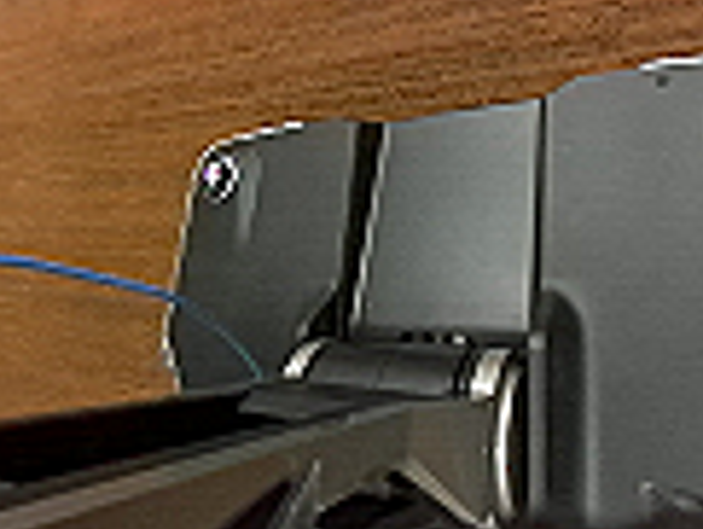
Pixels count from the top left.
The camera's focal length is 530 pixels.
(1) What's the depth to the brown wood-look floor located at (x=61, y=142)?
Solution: 116.9 centimeters.
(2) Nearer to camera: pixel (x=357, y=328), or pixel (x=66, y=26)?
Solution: Pixel (x=357, y=328).
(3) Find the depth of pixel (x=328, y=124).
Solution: 56.2 centimeters.
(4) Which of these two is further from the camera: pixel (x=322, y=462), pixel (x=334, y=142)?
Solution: Pixel (x=334, y=142).
